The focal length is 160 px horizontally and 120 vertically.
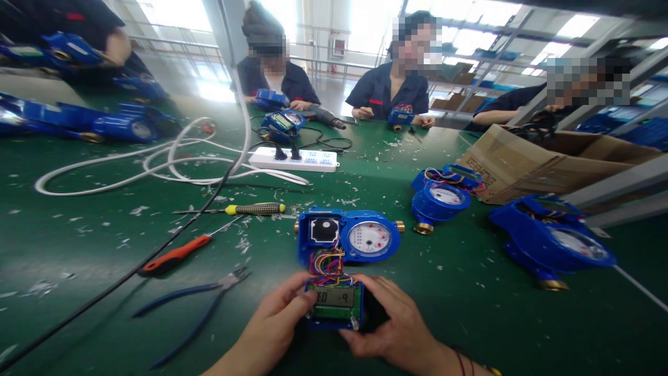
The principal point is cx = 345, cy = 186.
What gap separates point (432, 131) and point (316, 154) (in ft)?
2.54

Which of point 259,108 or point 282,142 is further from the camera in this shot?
point 259,108

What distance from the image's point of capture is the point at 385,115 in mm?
1018

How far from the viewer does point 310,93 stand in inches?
40.29

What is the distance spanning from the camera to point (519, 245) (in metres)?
0.28

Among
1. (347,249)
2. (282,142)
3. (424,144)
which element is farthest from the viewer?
(424,144)

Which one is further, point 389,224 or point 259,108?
point 259,108

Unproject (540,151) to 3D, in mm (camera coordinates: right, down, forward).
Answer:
(387, -92, 320)

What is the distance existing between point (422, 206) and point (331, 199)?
0.658ft

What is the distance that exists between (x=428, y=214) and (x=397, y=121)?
24.83 inches

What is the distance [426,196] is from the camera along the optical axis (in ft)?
0.99

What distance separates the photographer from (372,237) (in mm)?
236

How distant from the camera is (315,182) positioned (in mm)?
429

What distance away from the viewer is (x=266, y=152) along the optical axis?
461 mm

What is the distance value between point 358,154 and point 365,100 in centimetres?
63.4

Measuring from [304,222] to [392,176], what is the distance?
1.149ft

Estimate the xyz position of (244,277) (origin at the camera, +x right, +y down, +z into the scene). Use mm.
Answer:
(-151, 178, 239)

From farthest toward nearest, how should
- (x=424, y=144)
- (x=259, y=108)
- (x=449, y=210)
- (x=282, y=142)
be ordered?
(x=259, y=108), (x=424, y=144), (x=282, y=142), (x=449, y=210)

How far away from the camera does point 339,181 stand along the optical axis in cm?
44.5

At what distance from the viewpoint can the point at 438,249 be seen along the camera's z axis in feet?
1.03

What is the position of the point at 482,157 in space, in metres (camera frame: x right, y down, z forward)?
(0.384, -0.108, 0.453)

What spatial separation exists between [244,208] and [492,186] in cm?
58.9

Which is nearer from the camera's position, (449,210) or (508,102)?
(449,210)
